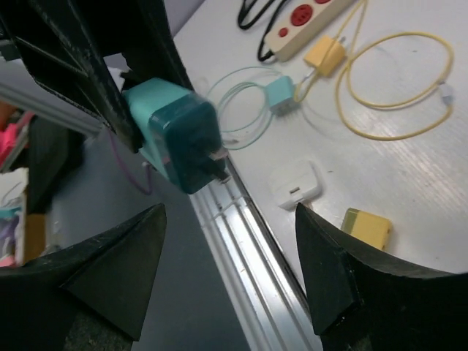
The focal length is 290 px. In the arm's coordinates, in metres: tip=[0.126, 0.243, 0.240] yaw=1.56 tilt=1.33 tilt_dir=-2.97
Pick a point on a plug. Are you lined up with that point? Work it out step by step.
Plug: at (179, 142)
Going straight down, the gripper lands at: (229, 209)
Gap right in the image: about 0.012 m, ignoring height (the point only appears left of the landing spot because of the viewpoint)
Gap up in the image: about 0.015 m
Image right, in the arm's axes = (cos(yaw), sin(yaw)) = (cos(1.56), sin(1.56)) = (0.011, 1.000)
Image up, in the arm's axes = (-sin(yaw), cos(yaw)) = (-1.000, 0.011)
Move = gap right * image right + gap up * image up = 0.012 * (0.011, 1.000) + 0.015 * (-1.000, 0.011) = (-0.015, 0.012) m
New position = tip + move = (0.126, 0.243) + (-0.015, 0.012) = (0.111, 0.255) m
Length of the move = sqrt((-0.015)^2 + 0.012^2) = 0.019 m
Lined up (within 0.02 m)? 0.019 < 0.02, so yes
